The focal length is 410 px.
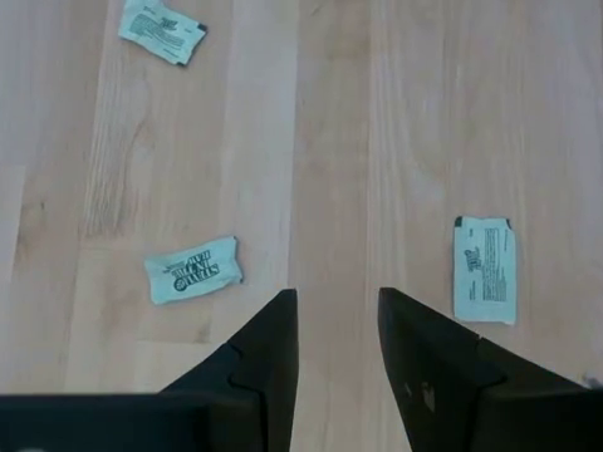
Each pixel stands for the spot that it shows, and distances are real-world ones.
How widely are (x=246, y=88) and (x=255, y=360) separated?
228 mm

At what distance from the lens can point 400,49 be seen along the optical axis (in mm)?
257

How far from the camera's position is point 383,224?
242mm

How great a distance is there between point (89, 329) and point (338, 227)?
0.552ft

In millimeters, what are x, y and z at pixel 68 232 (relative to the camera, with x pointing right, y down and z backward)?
(-153, 5, -263)

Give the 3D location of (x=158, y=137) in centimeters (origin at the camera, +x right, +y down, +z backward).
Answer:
(-9.4, -5.8, -26.6)

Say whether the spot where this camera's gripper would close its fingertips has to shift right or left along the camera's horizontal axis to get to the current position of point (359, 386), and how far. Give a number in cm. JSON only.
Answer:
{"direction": "right", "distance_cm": 2.4}

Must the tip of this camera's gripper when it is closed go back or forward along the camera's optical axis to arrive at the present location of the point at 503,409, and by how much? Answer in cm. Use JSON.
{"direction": "back", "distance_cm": 5.6}

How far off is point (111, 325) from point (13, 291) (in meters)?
0.073

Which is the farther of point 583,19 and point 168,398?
point 583,19

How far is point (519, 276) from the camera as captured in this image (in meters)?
0.230

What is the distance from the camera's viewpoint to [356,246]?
24.2cm

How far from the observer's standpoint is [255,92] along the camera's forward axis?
0.863 ft

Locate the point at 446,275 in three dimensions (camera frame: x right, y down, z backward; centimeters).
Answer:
(8.3, 2.9, -23.4)

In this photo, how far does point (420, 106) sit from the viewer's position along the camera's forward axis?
0.822ft

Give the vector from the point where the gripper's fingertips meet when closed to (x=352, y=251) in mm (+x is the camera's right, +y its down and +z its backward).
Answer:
(21, -5, -133)

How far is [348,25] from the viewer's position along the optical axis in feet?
0.863

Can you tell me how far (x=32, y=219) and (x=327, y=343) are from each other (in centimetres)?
21.0

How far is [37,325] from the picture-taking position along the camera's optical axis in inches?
10.09

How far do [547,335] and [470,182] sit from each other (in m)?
0.095

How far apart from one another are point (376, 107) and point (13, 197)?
24.8 centimetres

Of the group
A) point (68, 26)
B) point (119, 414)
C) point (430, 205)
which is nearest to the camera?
point (119, 414)

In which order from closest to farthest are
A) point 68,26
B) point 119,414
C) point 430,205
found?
point 119,414, point 430,205, point 68,26

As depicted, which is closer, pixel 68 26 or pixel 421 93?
pixel 421 93

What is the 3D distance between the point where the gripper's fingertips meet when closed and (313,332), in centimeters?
13.5

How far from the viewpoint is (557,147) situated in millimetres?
238

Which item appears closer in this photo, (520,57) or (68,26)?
(520,57)
